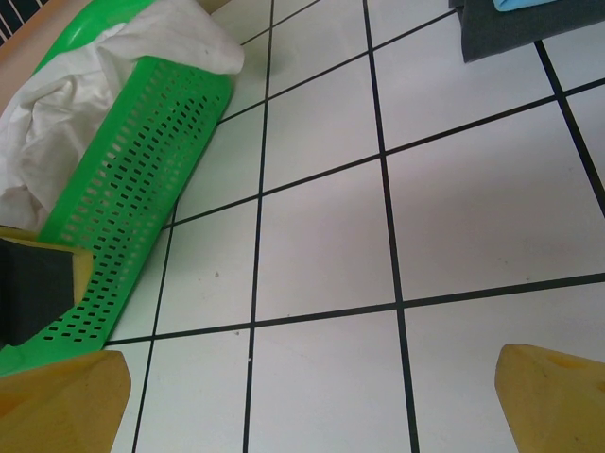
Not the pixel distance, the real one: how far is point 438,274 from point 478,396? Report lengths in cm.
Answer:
The straight-line distance between point 438,274 and point 478,396 is 6.0cm.
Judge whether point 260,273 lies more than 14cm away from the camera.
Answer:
yes
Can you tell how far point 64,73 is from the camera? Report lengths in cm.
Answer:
Point 64,73 has a depth from the camera of 35.6cm.
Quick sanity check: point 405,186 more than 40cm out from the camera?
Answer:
no
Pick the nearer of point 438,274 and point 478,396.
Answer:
Checking point 438,274 against point 478,396, the one with less depth is point 478,396.
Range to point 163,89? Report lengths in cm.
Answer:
Measured from the camera, point 163,89 is 28.1cm away.
